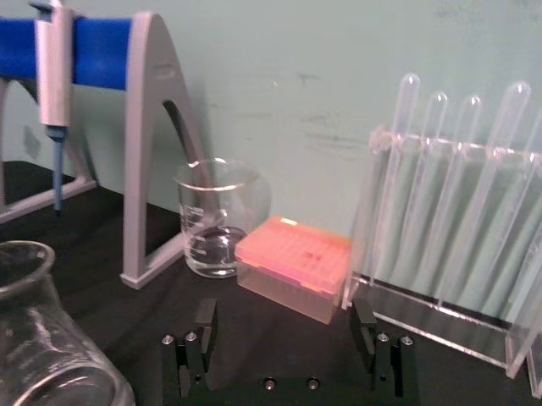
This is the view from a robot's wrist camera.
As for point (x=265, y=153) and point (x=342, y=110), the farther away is point (x=265, y=153).
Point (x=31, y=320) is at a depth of 17.9 centimetres.
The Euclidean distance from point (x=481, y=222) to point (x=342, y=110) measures 17.3 centimetres.
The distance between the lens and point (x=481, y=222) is 31.5 centimetres.
